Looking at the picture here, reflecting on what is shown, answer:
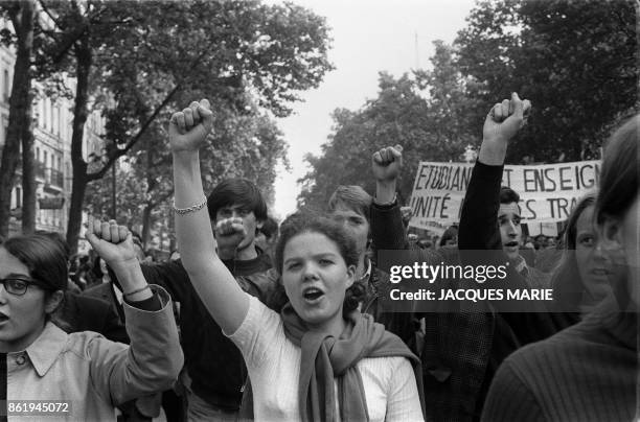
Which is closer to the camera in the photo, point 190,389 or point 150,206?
point 190,389

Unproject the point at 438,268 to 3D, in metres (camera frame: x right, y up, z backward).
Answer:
(0.47, -0.23, -3.25)

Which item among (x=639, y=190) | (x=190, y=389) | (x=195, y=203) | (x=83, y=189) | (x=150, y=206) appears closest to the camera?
(x=639, y=190)

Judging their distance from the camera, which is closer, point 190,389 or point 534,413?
point 534,413

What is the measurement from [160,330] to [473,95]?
20.0m

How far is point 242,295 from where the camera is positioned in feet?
8.11

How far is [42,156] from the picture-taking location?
167 ft

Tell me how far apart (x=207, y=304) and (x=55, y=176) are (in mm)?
50154

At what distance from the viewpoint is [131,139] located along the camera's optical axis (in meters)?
18.2

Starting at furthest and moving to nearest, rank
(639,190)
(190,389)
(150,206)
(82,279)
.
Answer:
(150,206) > (82,279) > (190,389) > (639,190)

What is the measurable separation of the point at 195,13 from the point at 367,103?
59.8 ft

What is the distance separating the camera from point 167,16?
14.0m

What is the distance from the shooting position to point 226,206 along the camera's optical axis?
3881 mm

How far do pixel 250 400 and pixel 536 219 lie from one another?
558cm

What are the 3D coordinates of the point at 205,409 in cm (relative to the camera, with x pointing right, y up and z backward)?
(-50, -88, -359)

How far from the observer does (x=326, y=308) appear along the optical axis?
2.50 meters

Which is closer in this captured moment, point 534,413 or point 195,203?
point 534,413

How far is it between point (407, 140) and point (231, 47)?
13.1 metres

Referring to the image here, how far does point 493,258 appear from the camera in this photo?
9.37ft

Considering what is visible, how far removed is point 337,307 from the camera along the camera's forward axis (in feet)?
8.33

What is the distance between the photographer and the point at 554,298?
9.34ft

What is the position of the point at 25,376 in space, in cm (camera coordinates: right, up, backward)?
(-93, -52, -257)

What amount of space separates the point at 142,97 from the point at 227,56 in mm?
2199
